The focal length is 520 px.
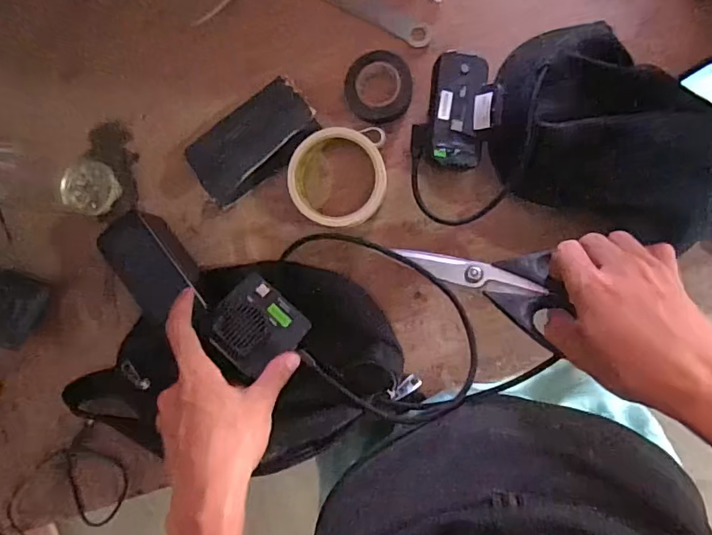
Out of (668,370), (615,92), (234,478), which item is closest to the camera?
(668,370)

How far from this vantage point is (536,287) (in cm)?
42.3

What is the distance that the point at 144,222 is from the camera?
20.08 inches

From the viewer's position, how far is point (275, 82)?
20.04 inches

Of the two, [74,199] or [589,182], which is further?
[74,199]

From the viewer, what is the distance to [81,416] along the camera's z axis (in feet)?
1.813

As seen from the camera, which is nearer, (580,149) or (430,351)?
(580,149)

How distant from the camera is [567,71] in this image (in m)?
0.427

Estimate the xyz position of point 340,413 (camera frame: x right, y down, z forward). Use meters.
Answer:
(-0.014, 0.131, 0.463)

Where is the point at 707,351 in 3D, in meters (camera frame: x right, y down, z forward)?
(0.210, 0.050, 0.307)

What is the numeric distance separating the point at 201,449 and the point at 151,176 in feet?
1.010

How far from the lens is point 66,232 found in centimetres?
55.3

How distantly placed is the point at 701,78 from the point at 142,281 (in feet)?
1.818

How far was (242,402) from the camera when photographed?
40.2cm

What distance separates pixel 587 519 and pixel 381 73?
41.0cm

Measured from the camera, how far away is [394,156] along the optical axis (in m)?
0.513

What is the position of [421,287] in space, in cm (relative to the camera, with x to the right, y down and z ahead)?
(6.4, 2.0, 50.2)

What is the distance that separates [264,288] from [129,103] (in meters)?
0.259

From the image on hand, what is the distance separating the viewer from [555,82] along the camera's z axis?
0.429 m

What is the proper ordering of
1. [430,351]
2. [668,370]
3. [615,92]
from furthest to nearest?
[430,351], [615,92], [668,370]

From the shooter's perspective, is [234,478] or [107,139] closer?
[234,478]

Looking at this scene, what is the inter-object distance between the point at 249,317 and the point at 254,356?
3.5cm

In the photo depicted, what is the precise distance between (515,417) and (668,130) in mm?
261
